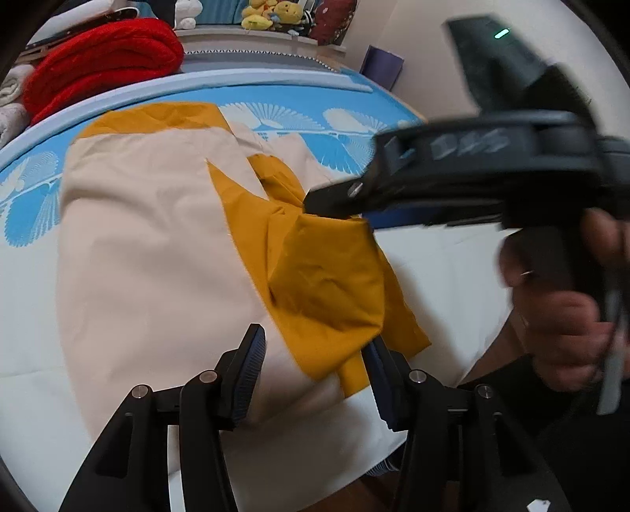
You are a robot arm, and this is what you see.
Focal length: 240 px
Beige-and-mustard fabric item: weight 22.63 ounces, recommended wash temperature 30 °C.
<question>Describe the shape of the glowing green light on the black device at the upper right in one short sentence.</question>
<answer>The green light is a short, thin line.</answer>
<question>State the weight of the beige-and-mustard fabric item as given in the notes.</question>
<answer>22.63 ounces</answer>
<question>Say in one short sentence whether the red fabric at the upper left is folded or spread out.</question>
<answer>The red fabric is folded.</answer>
<question>Which sits further from the lens, the spot at (151,383) or the spot at (142,210)?</question>
<answer>spot at (142,210)</answer>
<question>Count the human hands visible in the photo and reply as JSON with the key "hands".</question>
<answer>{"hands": 1}</answer>
<question>How far is the beige-and-mustard cotton garment at (165,252) from where the picture was taken (cm)? Digits only.</question>
<answer>16.0</answer>
